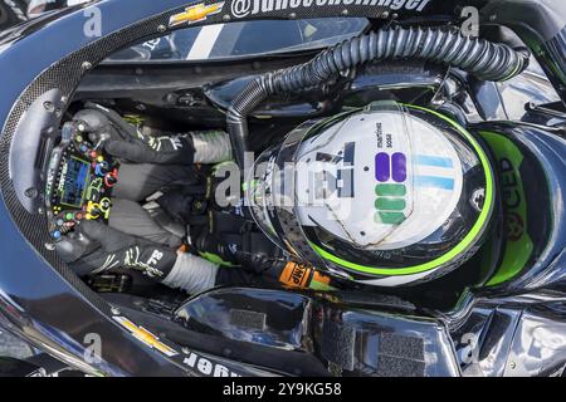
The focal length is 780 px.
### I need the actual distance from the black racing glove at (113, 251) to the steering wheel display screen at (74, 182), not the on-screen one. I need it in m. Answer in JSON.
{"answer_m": 0.130}

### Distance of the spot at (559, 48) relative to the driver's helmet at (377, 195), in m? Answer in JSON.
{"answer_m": 0.377}

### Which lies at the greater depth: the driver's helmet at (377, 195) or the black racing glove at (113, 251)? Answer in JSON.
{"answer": "black racing glove"}

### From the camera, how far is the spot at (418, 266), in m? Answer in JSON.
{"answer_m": 1.062}

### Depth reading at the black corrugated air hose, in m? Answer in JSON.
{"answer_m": 1.135}

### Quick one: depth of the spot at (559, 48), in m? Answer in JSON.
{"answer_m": 1.150}

